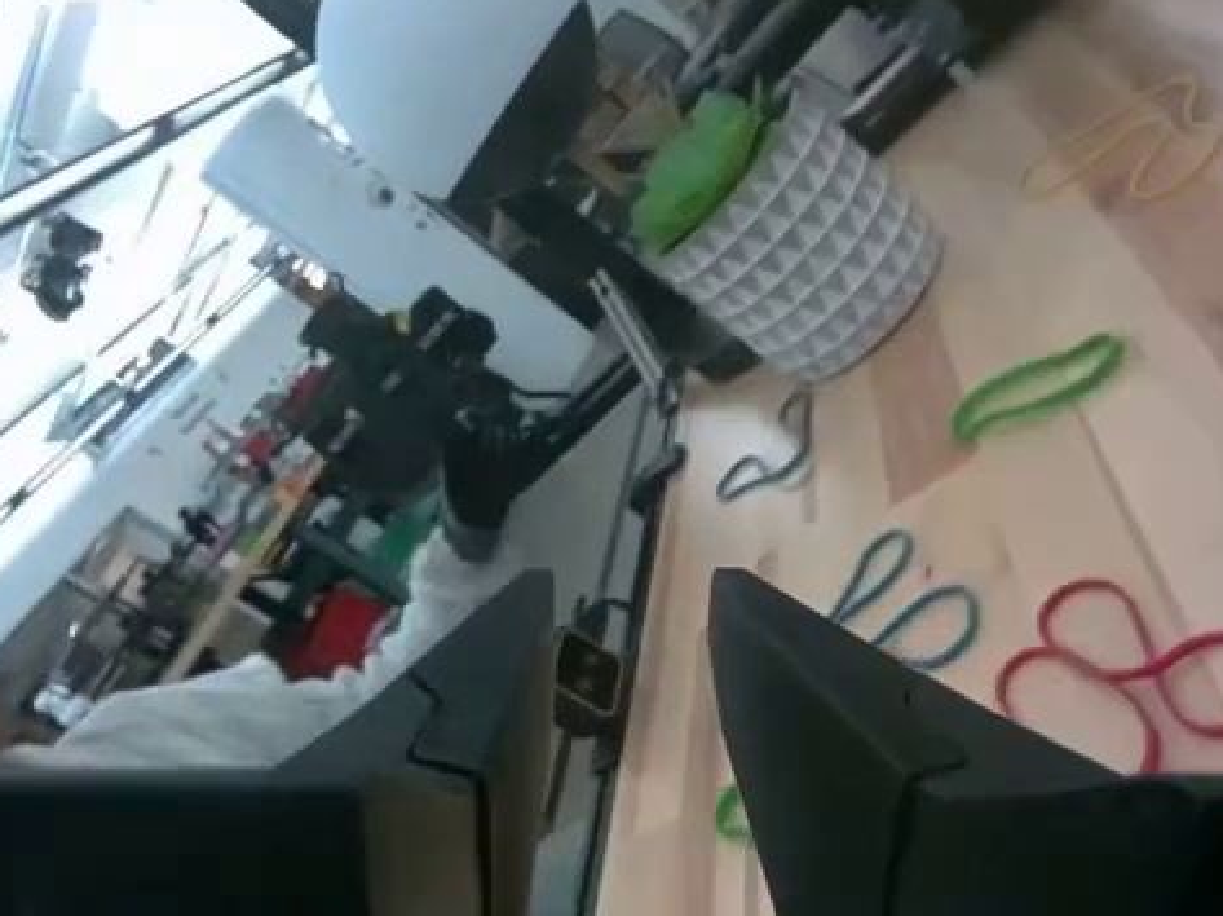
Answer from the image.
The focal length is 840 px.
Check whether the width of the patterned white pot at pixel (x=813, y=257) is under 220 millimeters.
Yes
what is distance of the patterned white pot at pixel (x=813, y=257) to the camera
0.468 meters
